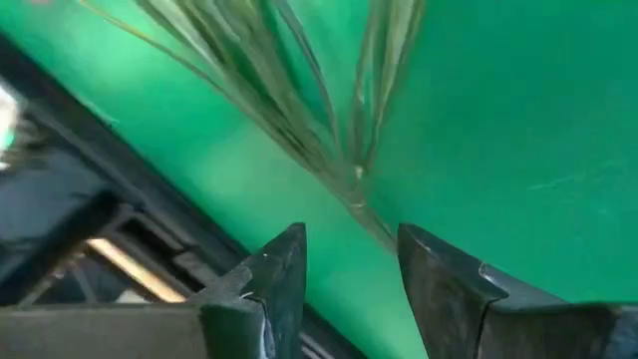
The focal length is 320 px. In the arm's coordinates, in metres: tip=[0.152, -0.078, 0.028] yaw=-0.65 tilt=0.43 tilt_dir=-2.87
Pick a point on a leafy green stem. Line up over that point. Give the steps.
Leafy green stem: at (344, 170)
Going straight down, the gripper lands at: (369, 174)
Offset right in the picture ≈ -0.011 m
Offset up in the picture ≈ 0.000 m
Picture right, in the arm's axes = (cos(yaw), sin(yaw)) = (cos(-0.65), sin(-0.65)) = (0.796, -0.605)
Picture up, in the arm's axes = (-sin(yaw), cos(yaw)) = (0.605, 0.796)
Move = offset right * picture right + offset up * picture up = -0.011 * (0.796, -0.605) + 0.000 * (0.605, 0.796) = (-0.009, 0.007) m
Target = tip + move = (0.152, -0.078) + (-0.009, 0.007) = (0.143, -0.071) m
Distance to move = sqrt((-0.009)^2 + 0.007^2) = 0.011 m
Lined up to begin with (within 0.02 m)? 0.011 < 0.02, so yes
